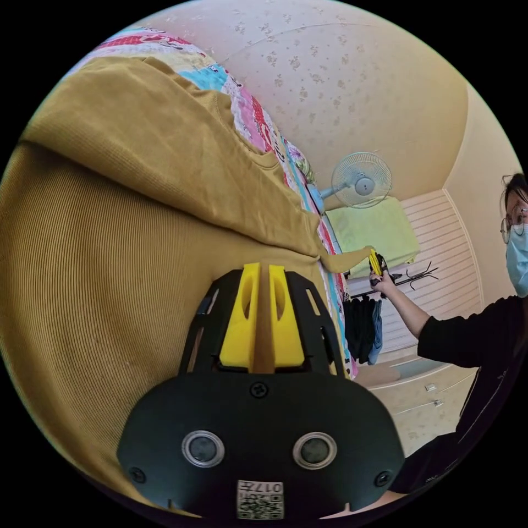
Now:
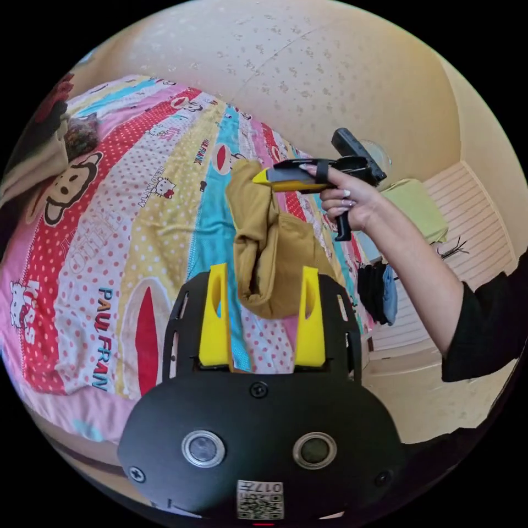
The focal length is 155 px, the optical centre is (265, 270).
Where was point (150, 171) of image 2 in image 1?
out of view
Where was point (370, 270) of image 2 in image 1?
[358, 307]
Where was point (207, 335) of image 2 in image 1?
moved
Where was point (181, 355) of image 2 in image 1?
on the gripper
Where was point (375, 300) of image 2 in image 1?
[363, 344]
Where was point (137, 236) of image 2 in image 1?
out of view
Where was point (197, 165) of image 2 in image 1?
out of view
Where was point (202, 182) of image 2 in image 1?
out of view
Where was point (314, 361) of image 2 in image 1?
on the gripper
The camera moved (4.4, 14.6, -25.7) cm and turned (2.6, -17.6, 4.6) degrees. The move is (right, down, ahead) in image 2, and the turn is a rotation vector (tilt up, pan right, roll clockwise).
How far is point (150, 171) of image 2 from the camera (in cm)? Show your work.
Match in image 1: out of view, so can't triangulate
Depth by eye ~ 21.9 cm
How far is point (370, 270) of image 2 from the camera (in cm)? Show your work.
Match in image 1: (358, 307)
Lens distortion: too large to triangulate
Depth by eye ~ 70.6 cm
